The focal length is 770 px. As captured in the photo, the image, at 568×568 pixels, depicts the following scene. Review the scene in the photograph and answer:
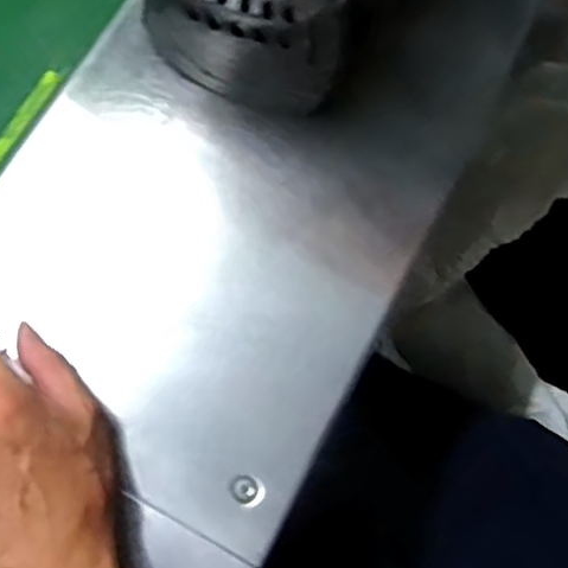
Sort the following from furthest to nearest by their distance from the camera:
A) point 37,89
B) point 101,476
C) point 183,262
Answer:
point 37,89 > point 183,262 > point 101,476

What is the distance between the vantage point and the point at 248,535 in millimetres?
390

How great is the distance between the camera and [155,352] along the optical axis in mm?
422

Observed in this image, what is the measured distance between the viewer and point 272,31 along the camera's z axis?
0.391 m

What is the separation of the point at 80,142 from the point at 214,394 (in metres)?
0.175

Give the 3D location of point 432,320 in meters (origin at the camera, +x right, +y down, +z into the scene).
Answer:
(0.148, 0.037, 0.780)

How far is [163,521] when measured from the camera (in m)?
0.392

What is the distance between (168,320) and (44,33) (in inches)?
9.44

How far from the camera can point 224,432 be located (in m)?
0.408

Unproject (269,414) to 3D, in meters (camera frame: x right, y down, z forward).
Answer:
(-0.008, 0.069, 0.413)

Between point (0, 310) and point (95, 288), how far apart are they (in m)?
0.053

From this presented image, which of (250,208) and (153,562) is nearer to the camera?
(153,562)

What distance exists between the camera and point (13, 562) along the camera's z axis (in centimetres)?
33.7

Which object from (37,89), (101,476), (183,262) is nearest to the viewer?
(101,476)

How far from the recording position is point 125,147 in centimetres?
45.9

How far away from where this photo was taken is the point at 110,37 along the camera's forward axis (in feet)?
1.562

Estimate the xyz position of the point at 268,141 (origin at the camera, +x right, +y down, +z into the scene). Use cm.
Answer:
(-0.9, -8.5, 46.0)

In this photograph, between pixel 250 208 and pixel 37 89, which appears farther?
pixel 37 89

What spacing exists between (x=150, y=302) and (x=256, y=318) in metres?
0.061

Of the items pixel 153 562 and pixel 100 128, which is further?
pixel 100 128

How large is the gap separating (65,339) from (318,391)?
5.59 inches

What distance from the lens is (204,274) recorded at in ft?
1.440

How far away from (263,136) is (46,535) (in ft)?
0.826
